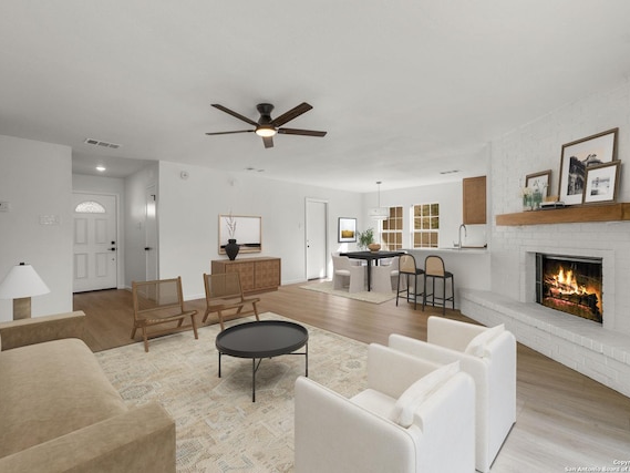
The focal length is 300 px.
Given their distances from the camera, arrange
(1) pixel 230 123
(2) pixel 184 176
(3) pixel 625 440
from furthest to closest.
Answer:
(2) pixel 184 176 → (1) pixel 230 123 → (3) pixel 625 440

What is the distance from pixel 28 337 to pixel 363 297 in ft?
16.2

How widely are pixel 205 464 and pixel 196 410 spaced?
23.2 inches

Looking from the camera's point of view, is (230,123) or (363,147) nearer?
(230,123)

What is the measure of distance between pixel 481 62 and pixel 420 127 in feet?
4.97

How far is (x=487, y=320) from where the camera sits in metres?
4.27

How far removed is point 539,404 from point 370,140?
3.56 m

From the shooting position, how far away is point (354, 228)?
32.4ft

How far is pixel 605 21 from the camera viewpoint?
6.72ft

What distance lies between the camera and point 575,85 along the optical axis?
9.65 feet

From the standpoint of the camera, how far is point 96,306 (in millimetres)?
5363

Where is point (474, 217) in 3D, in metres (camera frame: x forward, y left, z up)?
(5.83, -3.04, 0.36)

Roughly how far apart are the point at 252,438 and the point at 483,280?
427cm

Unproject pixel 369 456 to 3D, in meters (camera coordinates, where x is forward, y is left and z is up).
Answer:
(1.16, -0.21, -0.85)

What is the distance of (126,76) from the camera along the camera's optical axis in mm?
2566

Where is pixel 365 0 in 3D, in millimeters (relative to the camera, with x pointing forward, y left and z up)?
(1779, -298, 1392)

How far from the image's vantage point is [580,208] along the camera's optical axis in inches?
118

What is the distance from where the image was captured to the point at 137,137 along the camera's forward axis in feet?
13.7

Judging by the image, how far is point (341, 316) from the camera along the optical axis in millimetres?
4743

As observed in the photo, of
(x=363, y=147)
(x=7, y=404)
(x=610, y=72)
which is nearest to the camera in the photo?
(x=7, y=404)

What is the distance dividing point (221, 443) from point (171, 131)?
12.0 ft

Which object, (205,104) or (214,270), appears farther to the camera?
(214,270)

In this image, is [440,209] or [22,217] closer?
[22,217]
